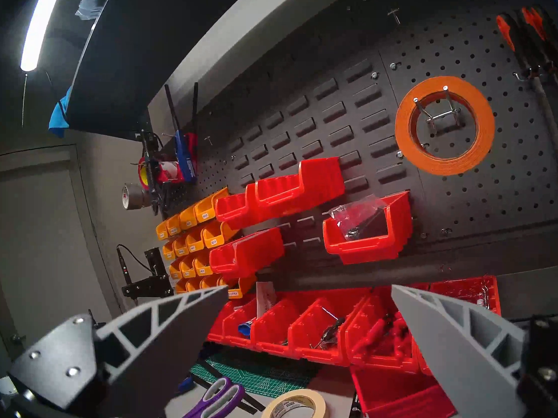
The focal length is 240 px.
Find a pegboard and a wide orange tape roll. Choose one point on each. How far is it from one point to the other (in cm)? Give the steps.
Pegboard: pixel (324, 94), depth ≈ 47.4 cm
Wide orange tape roll: pixel (428, 90), depth ≈ 26.3 cm
Gap in the image plane ≈ 15.2 cm
Depth gap = 47.4 - 26.3 = 21.1 cm
Distance = √(gap in the image plane² + depth gap²) = √(15.2² + 21.1²) = 26.0 cm
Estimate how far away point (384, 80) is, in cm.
40.9
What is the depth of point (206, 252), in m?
0.756
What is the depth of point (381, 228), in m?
0.393
